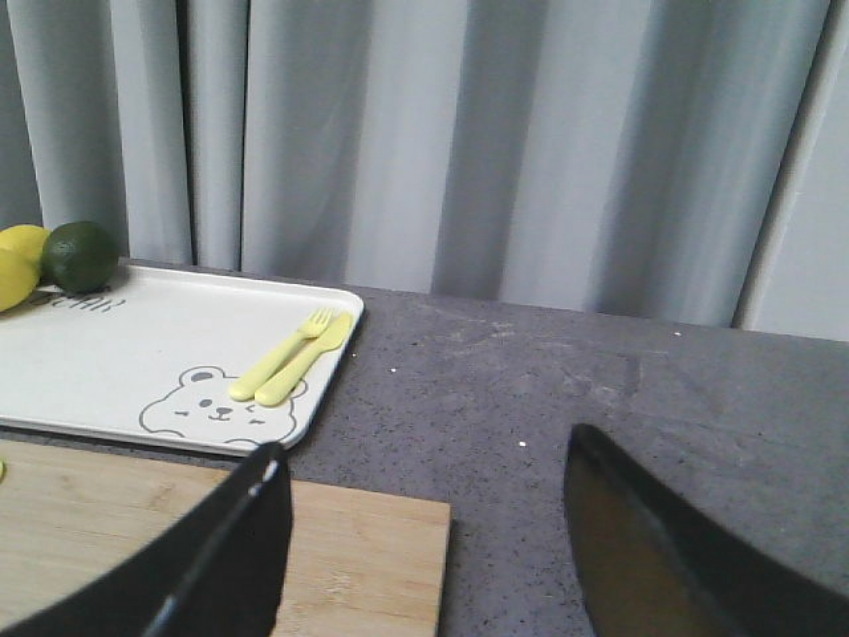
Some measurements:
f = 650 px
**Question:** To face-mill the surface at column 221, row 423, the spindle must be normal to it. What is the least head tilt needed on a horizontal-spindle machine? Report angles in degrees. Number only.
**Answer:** 90

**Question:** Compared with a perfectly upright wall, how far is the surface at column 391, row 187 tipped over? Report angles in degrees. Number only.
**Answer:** 1

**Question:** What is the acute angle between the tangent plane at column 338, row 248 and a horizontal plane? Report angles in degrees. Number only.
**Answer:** 88

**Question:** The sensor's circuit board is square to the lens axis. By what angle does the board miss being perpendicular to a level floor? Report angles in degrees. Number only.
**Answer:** 27

